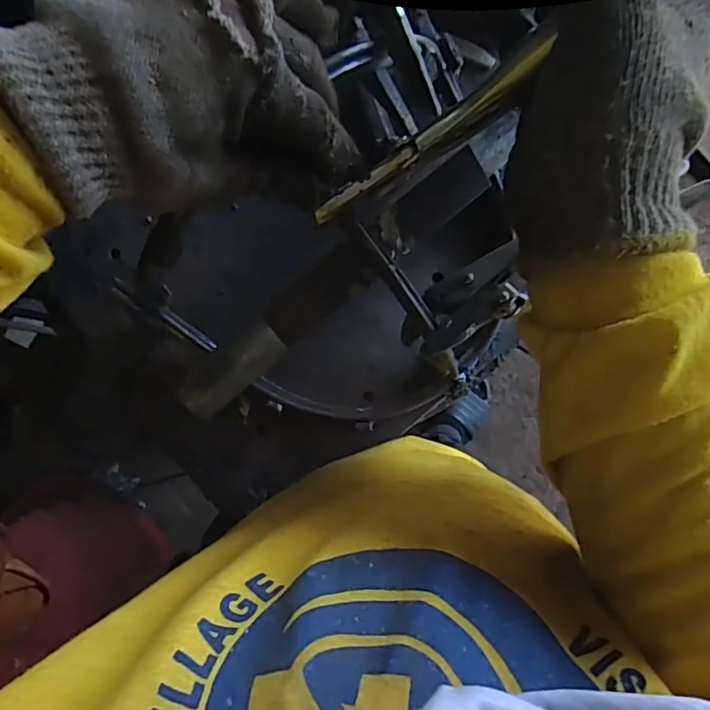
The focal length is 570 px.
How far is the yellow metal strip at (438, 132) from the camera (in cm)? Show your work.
Opposite edges: (318, 224), (555, 30)
Real size: about 13.5 cm
Size in the image = sqrt((555 - 318)^2 + (224 - 30)^2) = 306 px
Distance from the camera = focal length * real size / size in the image = 570 * 13.5 / 306 = 25.1 cm
